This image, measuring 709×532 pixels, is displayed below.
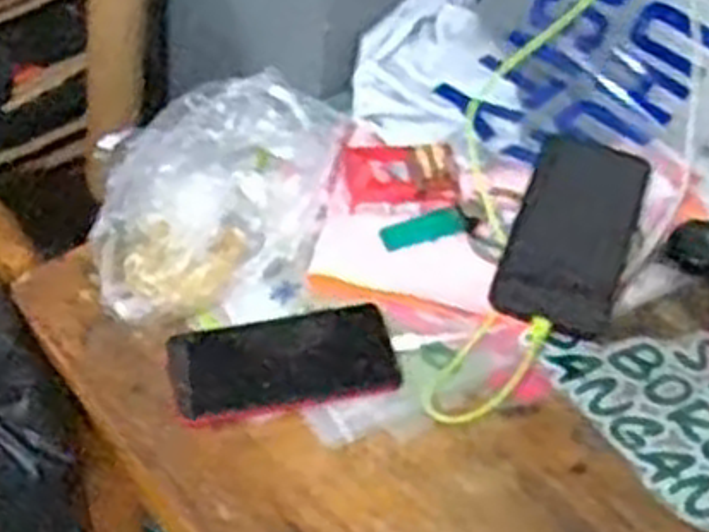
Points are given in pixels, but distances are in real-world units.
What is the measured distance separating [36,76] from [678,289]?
0.772 meters

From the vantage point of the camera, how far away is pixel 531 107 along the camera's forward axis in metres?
1.023

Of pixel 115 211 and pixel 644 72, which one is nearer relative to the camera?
pixel 115 211

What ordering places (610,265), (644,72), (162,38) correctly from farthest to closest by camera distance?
(162,38) → (644,72) → (610,265)

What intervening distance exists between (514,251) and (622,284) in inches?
3.76

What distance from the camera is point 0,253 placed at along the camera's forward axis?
0.923 metres

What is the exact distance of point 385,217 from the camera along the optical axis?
38.01 inches

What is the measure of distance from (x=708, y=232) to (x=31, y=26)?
776 mm

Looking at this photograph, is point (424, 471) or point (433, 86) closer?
point (424, 471)

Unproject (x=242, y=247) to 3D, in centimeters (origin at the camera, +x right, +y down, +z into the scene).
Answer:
(-8.1, -1.3, 91.3)

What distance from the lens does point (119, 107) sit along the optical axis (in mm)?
1253

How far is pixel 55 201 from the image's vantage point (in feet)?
4.752

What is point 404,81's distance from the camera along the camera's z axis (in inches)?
41.16

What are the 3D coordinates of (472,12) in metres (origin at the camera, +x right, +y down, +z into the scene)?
(0.095, -0.206, 1.059)

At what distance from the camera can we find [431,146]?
100.2cm

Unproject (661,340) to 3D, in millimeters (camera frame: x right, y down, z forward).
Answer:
(215, 53, 918)

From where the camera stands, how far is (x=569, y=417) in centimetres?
87.0

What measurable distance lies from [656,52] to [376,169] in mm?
235

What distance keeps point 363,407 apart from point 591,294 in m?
0.179

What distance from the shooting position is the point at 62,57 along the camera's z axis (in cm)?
140.4

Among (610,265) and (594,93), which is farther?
(594,93)

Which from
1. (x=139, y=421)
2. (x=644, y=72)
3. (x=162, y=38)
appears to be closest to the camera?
(x=139, y=421)

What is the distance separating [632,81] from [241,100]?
0.337m
